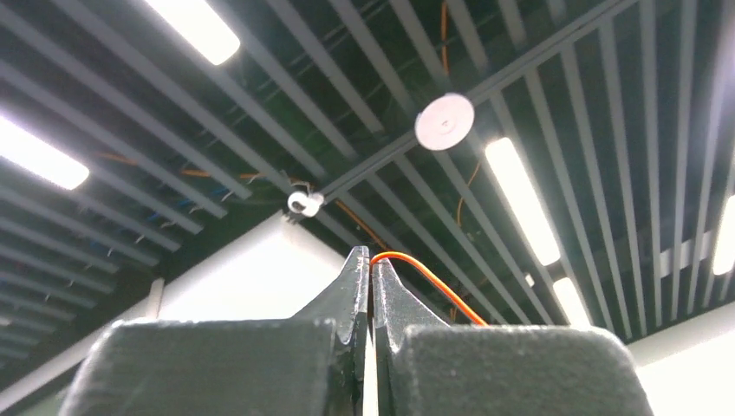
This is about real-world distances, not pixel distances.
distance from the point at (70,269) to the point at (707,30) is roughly ten feet
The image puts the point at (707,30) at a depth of five feet.
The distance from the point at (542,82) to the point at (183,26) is four feet.
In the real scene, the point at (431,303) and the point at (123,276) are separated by six feet, point to point.
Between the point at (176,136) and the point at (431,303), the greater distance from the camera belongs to the point at (431,303).
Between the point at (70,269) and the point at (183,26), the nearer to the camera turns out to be the point at (183,26).
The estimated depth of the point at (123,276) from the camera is six feet.
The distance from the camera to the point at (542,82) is five feet.
